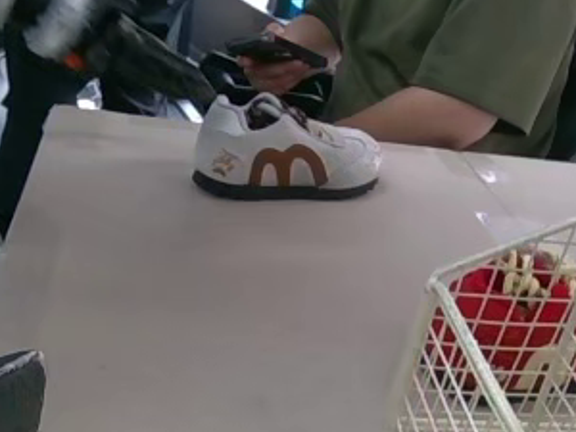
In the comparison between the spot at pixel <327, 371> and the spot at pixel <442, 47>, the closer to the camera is the spot at pixel <327, 371>.
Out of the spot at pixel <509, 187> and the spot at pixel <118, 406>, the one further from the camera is the spot at pixel <509, 187>.
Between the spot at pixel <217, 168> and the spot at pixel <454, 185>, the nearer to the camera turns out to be the spot at pixel <217, 168>.
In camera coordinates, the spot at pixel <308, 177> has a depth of 58.1 cm.
